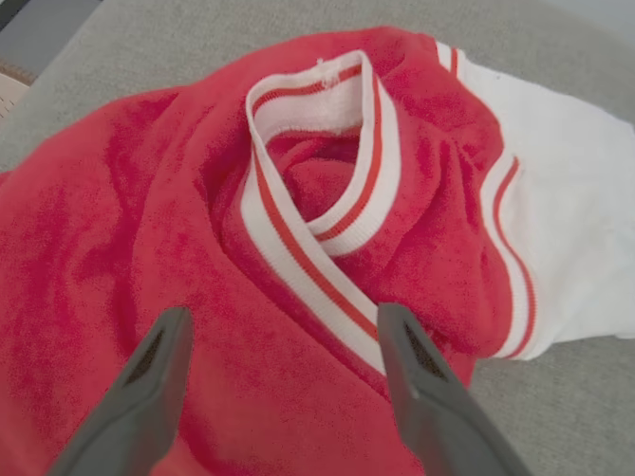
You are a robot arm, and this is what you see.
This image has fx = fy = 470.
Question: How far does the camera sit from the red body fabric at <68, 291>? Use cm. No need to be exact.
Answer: Depth: 15 centimeters.

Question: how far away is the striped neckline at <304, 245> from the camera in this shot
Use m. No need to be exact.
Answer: About 0.14 meters from the camera.

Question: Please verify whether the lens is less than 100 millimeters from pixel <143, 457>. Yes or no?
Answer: yes

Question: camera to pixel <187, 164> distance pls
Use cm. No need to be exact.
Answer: Estimated at 16 centimeters.

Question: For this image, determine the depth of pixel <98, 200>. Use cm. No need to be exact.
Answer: Its depth is about 17 centimeters.

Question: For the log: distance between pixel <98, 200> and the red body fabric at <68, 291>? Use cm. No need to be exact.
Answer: I get 3 centimeters.

